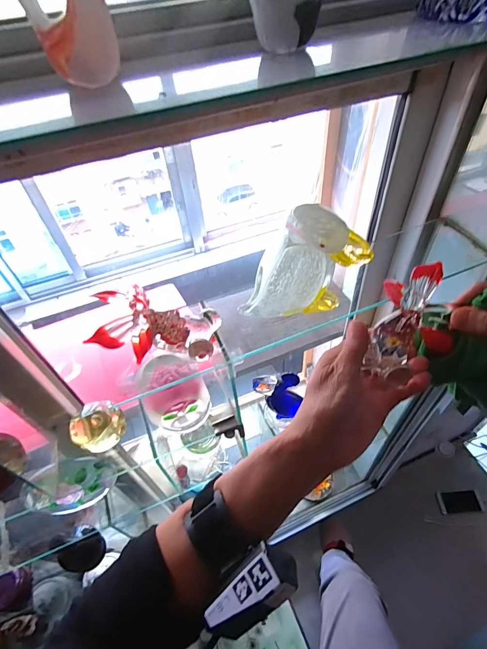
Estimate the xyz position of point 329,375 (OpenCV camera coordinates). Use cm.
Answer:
(6.8, 4.1, 27.2)

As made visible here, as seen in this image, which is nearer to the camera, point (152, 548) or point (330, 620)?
point (152, 548)

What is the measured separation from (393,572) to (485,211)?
1.082 m

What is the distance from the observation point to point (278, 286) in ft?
1.185

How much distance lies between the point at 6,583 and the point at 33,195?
1288mm

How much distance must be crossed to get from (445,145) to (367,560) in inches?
44.09

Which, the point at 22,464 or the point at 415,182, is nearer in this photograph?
the point at 22,464

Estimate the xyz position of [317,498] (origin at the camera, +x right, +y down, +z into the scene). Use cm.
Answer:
(21.5, 50.7, 96.8)

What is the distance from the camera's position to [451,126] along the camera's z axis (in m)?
0.421

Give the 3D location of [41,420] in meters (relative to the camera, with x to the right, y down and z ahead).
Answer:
(-0.255, 0.126, 0.458)

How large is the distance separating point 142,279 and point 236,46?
163.0 centimetres

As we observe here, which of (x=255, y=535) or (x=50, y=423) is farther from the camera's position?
(x=50, y=423)

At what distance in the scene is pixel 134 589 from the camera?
238mm

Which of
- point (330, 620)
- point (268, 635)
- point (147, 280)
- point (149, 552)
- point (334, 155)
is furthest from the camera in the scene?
point (147, 280)

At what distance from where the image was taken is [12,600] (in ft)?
1.989

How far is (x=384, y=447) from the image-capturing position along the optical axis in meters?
0.846

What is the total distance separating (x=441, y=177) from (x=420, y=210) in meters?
0.052

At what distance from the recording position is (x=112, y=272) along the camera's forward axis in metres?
1.778

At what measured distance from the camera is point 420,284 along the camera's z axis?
0.990 ft

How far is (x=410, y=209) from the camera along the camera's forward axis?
0.517 meters

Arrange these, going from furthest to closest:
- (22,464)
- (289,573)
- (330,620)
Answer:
(330,620) → (22,464) → (289,573)

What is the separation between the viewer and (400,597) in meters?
0.971

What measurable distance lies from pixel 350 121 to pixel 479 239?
34.5cm
